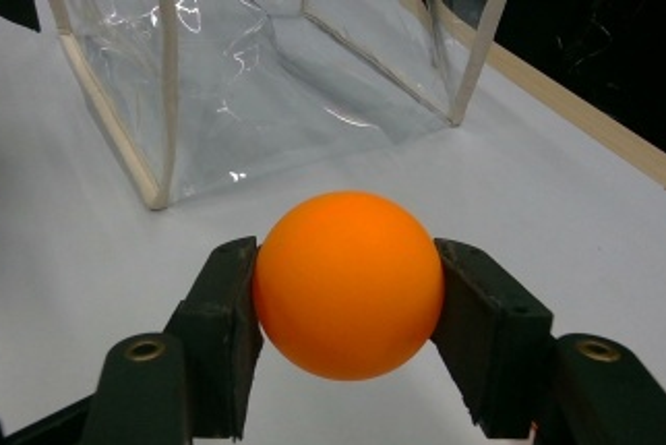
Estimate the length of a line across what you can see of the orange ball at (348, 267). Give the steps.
True span ≈ 3.5 cm
Opposite edges: (348, 193), (348, 379)
Span in pixels = 379 - 193 = 186 px
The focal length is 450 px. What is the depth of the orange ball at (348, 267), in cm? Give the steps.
Depth = focal length · true span / span in pixels = 450 · 3.5 / 186 = 8.5 cm
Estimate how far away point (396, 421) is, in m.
0.190
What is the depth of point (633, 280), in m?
0.266
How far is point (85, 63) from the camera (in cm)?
31.7
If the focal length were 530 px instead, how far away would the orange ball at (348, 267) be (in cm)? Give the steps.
Depth = focal length · true span / span in pixels = 530 · 3.5 / 186 = 10.0 cm
